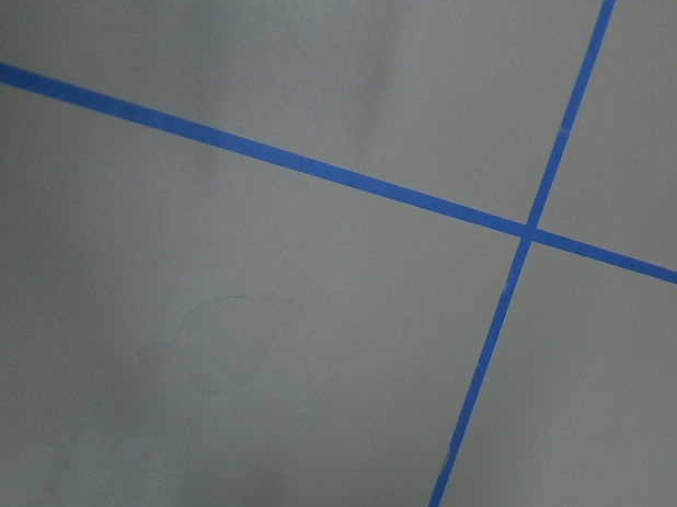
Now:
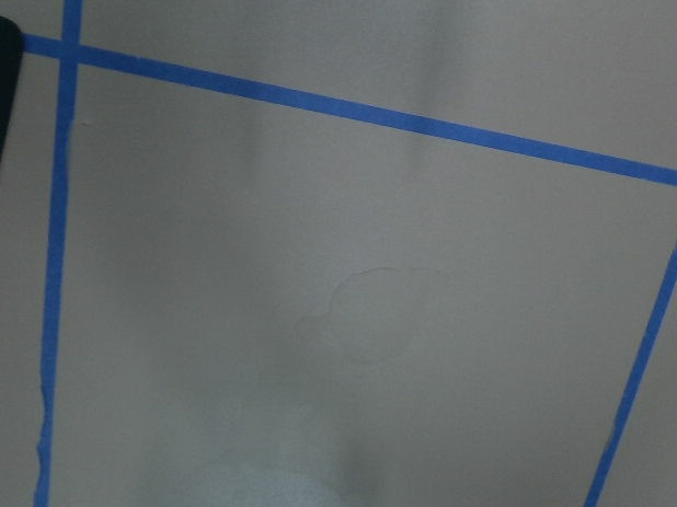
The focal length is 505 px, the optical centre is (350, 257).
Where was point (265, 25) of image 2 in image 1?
[123, 38]
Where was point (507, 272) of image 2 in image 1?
[358, 304]
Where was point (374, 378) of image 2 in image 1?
[221, 408]
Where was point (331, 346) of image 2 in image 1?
[177, 375]
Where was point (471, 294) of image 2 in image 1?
[323, 324]
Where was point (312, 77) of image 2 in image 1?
[172, 97]
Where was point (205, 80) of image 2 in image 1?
[49, 86]
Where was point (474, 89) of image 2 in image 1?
[334, 129]
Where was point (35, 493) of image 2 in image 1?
out of view
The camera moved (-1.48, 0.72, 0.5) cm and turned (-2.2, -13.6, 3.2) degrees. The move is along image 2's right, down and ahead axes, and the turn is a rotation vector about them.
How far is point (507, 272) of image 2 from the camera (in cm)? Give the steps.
In image 1: (358, 304)
Lens distortion: small
Corrected for the turn = (358, 304) rotated by (2.2, 13.6, -3.2) degrees = (483, 282)
Parallax in x = 483 − 507 = -24 px
Pixels from centre = 483 − 350 = 133 px
Depth = (focal length × move right − pixels from centre × move ahead) ÷ parallax = (505 × (-1.48) − 133 × 0.5) ÷ (-24) = (-747.4 − 66.5) ÷ (-24) = -813.9 ÷ (-24) = 33.9 cm
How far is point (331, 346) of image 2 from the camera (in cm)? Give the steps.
In image 1: (177, 375)
Lens distortion: small
Corrected for the turn = (177, 375) rotated by (2.2, 13.6, -3.2) degrees = (310, 355)
Parallax in x = 310 − 331 = -21 px
Pixels from centre = 310 − 350 = -40 px
Depth = (focal length × move right − pixels from centre × move ahead) ÷ parallax = (505 × (-1.48) − (-40) × 0.5) ÷ (-21) = (-747.4 − (-20)) ÷ (-21) = -727.4 ÷ (-21) = 34.6 cm
